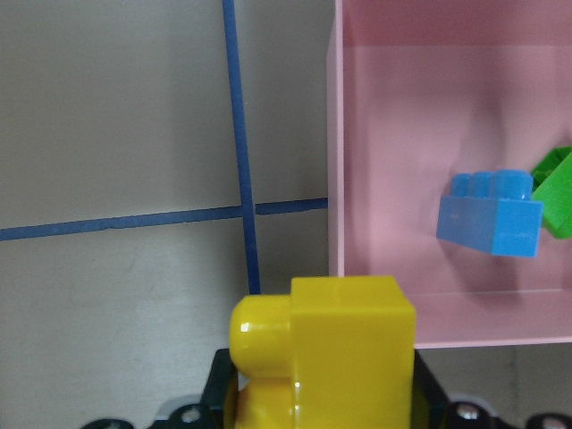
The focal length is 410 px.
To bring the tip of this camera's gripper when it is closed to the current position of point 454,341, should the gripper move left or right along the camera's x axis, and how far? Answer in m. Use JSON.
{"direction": "right", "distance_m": 0.096}

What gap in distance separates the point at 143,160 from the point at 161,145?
0.020 meters

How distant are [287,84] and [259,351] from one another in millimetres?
275

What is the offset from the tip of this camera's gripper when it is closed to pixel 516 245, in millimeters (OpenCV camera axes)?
(141, -38, 119)

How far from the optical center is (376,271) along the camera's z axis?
14.74 inches

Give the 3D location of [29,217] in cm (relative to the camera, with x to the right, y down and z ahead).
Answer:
(-22.5, 0.1, 35.9)

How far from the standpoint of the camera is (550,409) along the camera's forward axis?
394 millimetres

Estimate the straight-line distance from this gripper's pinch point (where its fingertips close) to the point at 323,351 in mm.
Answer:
27

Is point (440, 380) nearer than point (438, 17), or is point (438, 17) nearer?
point (438, 17)

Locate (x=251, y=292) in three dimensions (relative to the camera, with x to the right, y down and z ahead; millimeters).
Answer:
(-33, 68, 371)

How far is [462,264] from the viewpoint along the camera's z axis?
378 millimetres

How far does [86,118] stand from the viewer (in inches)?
14.01

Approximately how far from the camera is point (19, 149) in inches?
13.96

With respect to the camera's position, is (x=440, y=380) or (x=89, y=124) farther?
(x=440, y=380)

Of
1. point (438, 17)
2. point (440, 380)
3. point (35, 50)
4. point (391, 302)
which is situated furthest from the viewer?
point (440, 380)

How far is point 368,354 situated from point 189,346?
0.274 m

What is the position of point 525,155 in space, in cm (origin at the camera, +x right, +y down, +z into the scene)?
(21.5, -5.6, 37.6)

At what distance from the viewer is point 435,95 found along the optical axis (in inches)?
14.50

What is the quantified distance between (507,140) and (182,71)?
295 millimetres

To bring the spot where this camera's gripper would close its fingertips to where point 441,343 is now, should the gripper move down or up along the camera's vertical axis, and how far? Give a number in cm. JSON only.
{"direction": "down", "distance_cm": 2.5}

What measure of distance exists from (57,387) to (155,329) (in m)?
0.101

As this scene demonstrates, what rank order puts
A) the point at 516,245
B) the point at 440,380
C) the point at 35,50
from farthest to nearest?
the point at 440,380 → the point at 35,50 → the point at 516,245

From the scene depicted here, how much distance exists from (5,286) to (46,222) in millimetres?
67

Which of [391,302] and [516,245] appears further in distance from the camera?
[516,245]

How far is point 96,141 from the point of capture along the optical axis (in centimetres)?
35.7

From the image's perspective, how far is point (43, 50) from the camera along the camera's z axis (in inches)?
13.82

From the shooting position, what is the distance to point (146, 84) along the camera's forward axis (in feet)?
1.172
